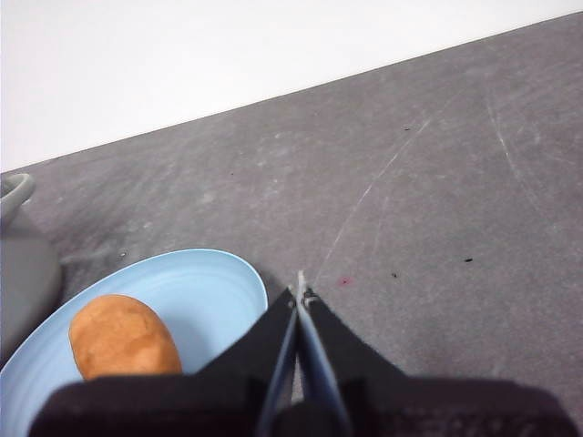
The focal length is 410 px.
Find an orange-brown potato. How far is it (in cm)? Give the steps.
Location: (118, 337)
Opposite edges: (69, 339), (167, 332)
Apparent size = √((167 - 69)² + (339 - 332)²) = 98 px
Real size ≈ 6.2 cm
Depth = focal length × real size / apparent size = 410 × 6.2 / 98 = 25.9 cm
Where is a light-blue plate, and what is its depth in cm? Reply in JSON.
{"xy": [207, 293], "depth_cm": 33.7}
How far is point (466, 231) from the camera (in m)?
0.32
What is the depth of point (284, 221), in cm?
40.1
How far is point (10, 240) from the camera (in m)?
0.32
